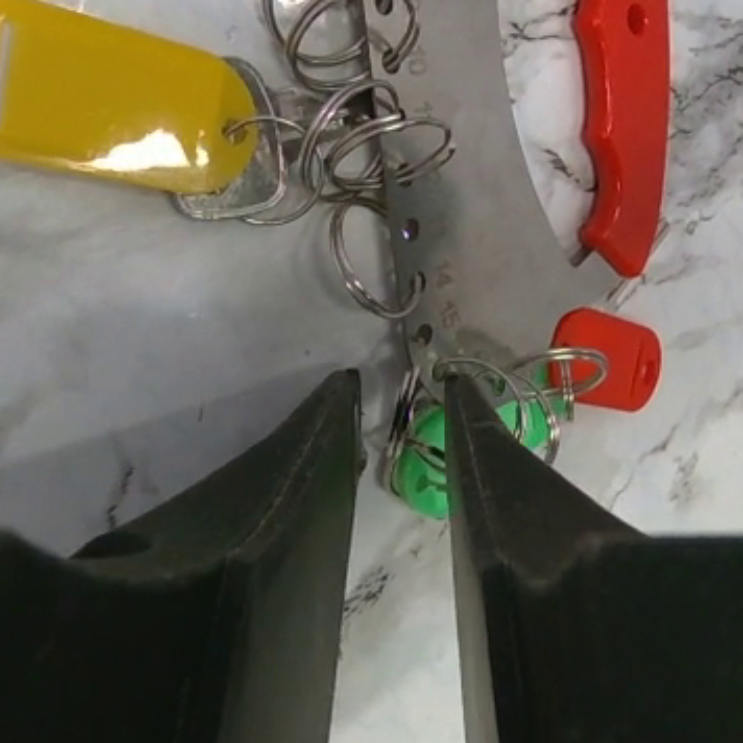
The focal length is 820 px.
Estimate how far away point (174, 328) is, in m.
0.13
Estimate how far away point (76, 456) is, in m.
0.12
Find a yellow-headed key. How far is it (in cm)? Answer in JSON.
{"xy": [55, 86], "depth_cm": 11.1}
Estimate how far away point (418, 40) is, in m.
0.15
